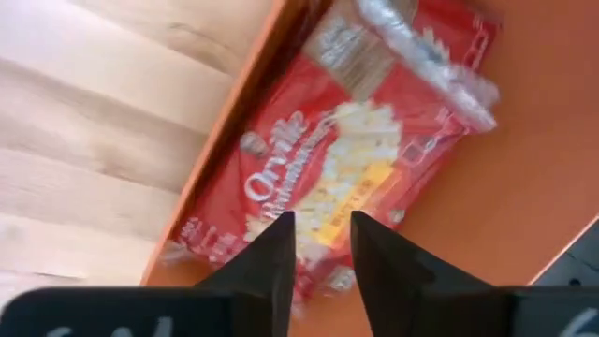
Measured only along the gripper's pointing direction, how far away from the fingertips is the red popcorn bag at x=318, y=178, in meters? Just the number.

0.052

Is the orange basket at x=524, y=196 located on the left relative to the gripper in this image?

No.

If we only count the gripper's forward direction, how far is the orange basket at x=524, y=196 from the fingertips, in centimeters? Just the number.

6.3

